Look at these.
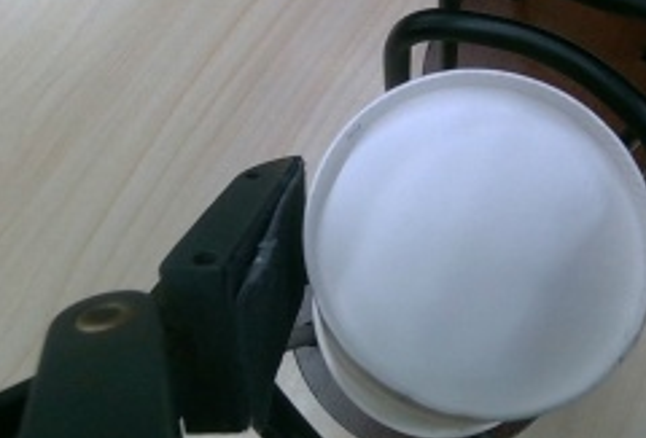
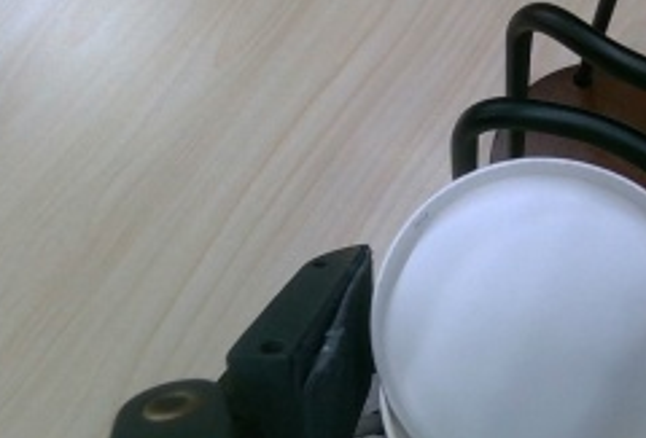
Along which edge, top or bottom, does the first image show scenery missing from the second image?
bottom
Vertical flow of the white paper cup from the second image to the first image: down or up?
up
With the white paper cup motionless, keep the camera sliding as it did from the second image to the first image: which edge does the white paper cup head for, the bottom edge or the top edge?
the top edge
